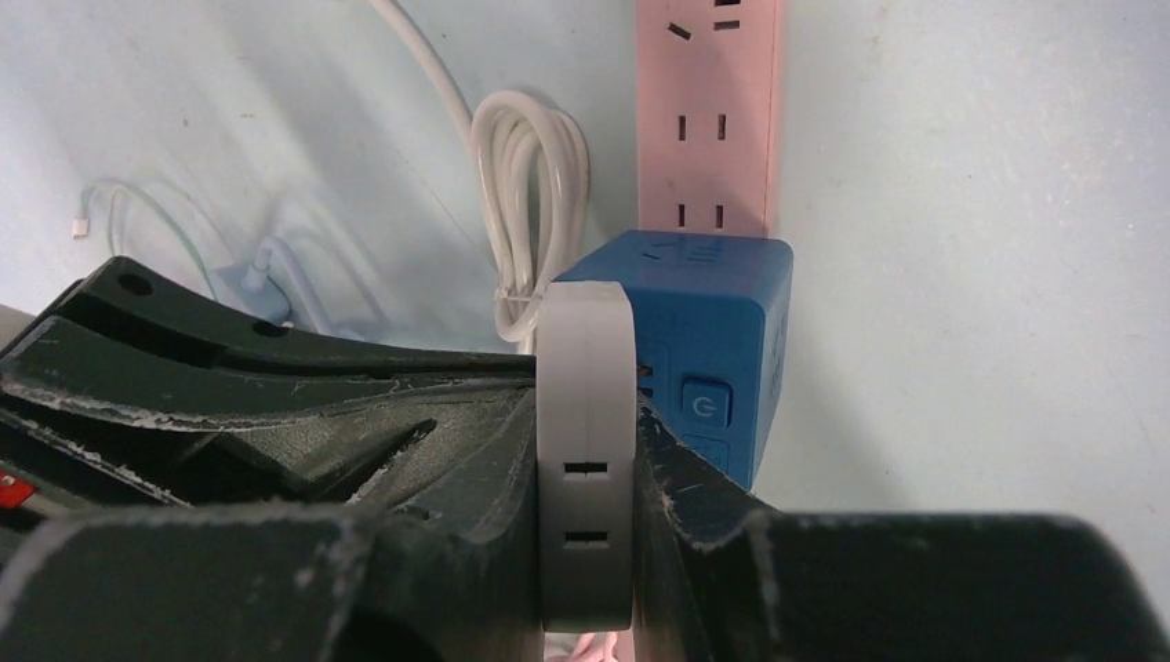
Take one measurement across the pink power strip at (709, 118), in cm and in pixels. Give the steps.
Physical size ≈ 4.5 cm
Opposite edges: (638, 118), (780, 118)
Apparent size = 780 - 638 = 142 px
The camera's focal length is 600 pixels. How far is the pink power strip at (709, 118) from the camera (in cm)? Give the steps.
Depth = focal length × physical size / apparent size = 600 × 4.5 / 142 = 19.0 cm
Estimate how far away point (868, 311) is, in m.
0.211
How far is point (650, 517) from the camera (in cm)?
8.8
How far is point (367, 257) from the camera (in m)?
0.315
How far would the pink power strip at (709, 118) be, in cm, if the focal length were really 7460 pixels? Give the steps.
Depth = focal length × physical size / apparent size = 7460 × 4.5 / 142 = 236.4 cm
